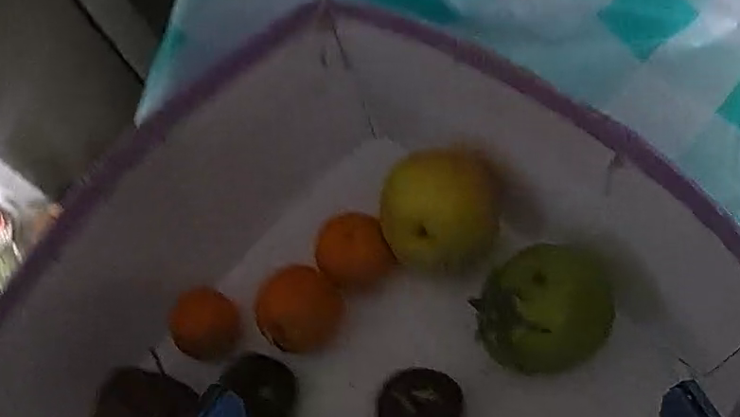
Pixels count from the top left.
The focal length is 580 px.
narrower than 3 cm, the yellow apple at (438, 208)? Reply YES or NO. NO.
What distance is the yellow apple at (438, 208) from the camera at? The depth is 26.7 cm.
